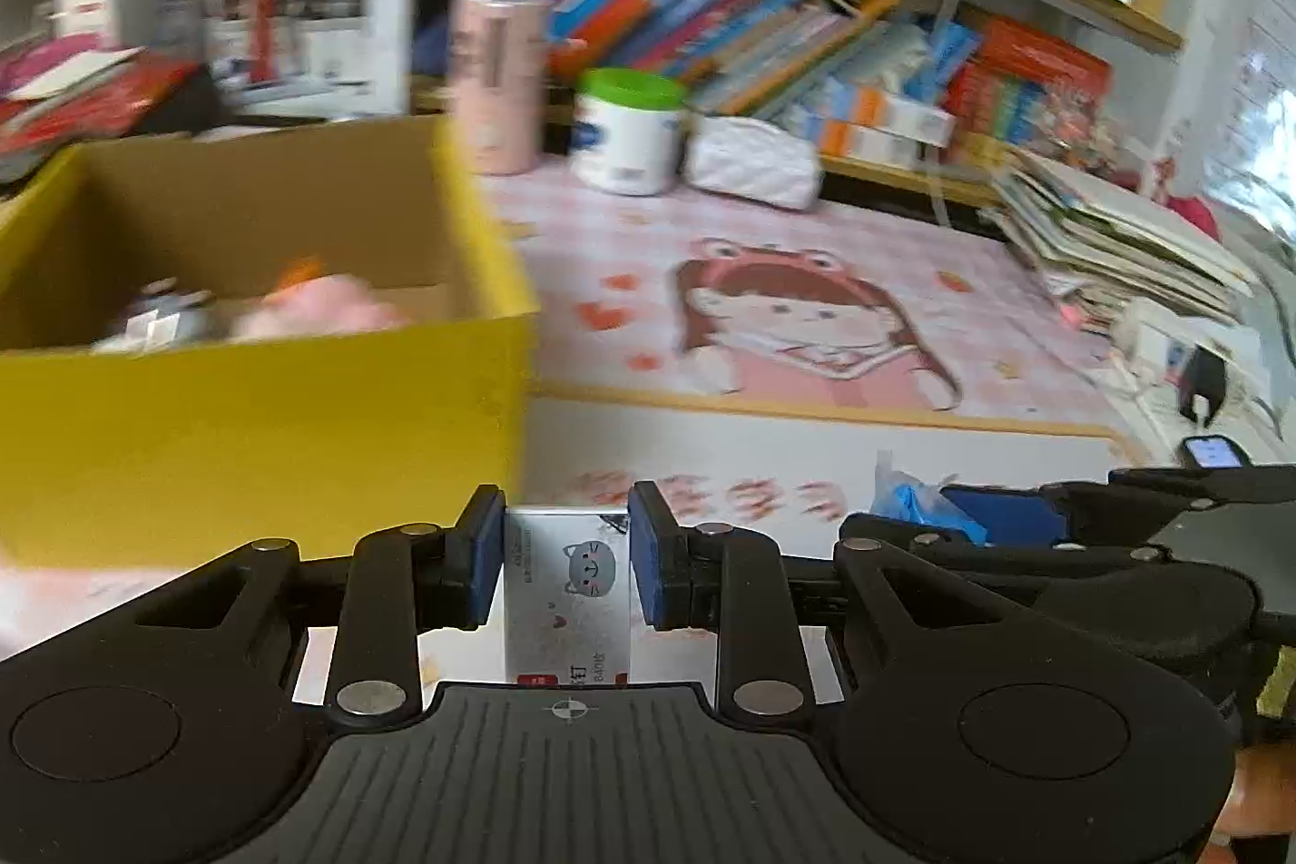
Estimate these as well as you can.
- Measuring horizontal pixel position from the image's left edge, is the white quilted pouch farther from that edge than the pink cylinder near x=495, y=79?
= yes
- Suppose the picture is mirrored left-to-right. Is the pink cylinder near x=495, y=79 then to the left or right of the white quilted pouch?
= right
